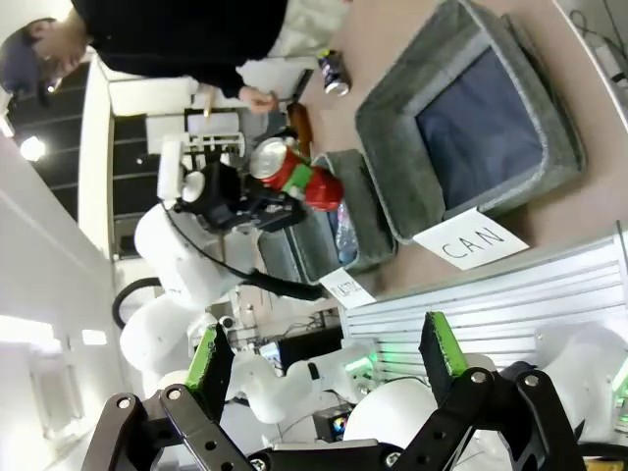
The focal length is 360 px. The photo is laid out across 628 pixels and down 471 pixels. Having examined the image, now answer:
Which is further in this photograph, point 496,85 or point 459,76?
point 459,76

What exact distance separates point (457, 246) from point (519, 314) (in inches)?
9.61

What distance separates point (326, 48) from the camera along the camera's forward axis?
2.908 ft

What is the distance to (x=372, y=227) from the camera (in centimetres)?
64.3

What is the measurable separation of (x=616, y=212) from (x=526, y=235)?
0.428 feet

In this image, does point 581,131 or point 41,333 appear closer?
point 581,131

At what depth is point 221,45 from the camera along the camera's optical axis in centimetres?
78.2

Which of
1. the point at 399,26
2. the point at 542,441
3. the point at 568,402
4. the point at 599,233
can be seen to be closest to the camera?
the point at 542,441

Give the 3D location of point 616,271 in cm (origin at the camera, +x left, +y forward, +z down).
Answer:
(-40.6, 35.6, 3.8)

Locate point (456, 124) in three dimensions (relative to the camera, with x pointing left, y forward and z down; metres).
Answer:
(-0.205, 0.469, -0.171)

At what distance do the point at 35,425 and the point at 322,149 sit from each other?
2855mm

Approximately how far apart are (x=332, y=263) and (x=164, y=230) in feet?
1.65

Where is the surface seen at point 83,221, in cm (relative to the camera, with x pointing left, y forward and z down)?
(353.0, 469.3, -32.8)

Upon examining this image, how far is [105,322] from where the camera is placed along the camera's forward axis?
15.736 feet

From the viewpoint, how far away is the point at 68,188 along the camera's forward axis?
4.43m

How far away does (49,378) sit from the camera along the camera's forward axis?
7.856 ft

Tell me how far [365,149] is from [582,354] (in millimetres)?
446

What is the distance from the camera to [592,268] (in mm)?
394

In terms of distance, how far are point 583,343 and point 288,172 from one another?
1.589 feet

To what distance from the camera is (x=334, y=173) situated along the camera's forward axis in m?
0.64

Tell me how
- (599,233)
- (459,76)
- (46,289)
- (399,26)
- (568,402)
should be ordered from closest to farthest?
(599,233) → (568,402) → (459,76) → (399,26) → (46,289)

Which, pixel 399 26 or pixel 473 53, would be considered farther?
pixel 399 26

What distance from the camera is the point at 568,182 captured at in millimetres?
325
